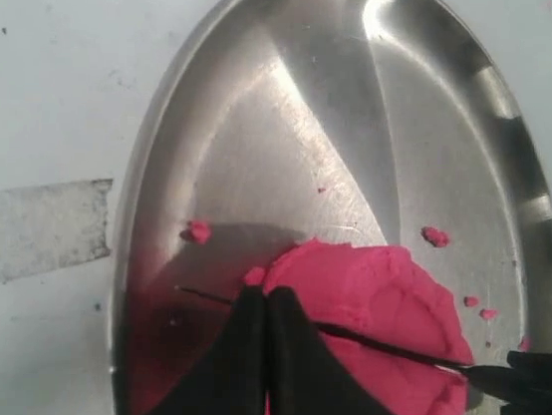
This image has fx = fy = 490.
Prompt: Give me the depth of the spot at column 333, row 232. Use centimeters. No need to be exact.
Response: 18 cm.

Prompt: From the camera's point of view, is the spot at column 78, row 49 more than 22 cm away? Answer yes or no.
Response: No.

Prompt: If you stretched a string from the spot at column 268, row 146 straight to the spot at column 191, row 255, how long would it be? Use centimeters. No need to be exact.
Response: 5 cm.

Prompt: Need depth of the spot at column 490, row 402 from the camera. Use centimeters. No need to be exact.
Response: 23 cm.

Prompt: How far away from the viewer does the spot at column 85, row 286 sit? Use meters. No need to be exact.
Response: 0.12 m.

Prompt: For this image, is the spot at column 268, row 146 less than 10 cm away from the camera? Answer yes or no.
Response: No.

